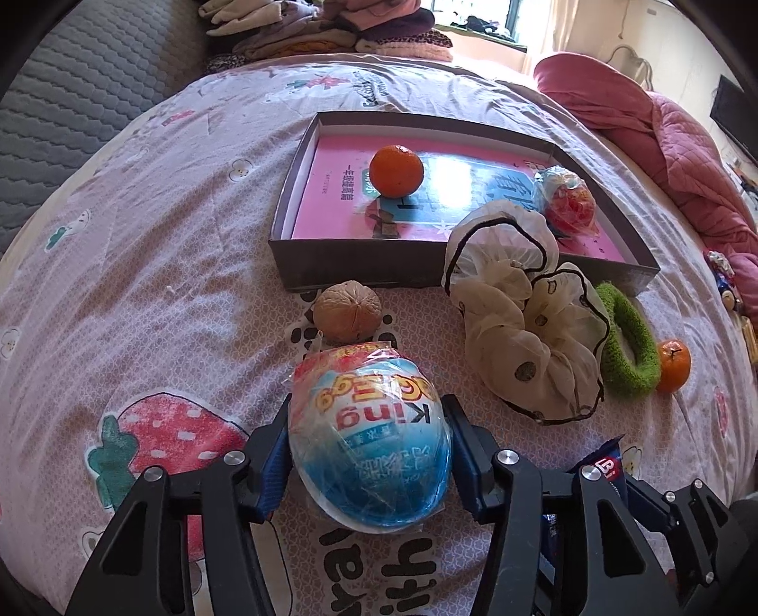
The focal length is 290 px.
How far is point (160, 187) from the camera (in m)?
0.215
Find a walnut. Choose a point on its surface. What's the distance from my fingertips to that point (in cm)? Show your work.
Where the fingertips would meet: pixel (373, 401), depth ≈ 13.1 cm
Walnut: pixel (348, 311), depth ≈ 12.7 cm
Ahead = object depth - fingertip depth = 12.7 - 13.1 = -0.4 cm
Right of the fingertips ≈ -1.1 cm
Down from the fingertips ≈ -4.1 cm
Straight-line distance = √(ahead² + right² + down²) = √((-0.4)² + (-1.1)² + (-4.1)²) = 4.3 cm
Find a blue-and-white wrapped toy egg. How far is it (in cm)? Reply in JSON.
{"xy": [370, 440], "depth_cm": 6.9}
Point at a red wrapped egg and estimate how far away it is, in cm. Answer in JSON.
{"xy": [568, 203], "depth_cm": 17.4}
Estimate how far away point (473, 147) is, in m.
0.283
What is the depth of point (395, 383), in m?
0.082
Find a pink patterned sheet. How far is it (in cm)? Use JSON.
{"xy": [141, 265], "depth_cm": 16.5}
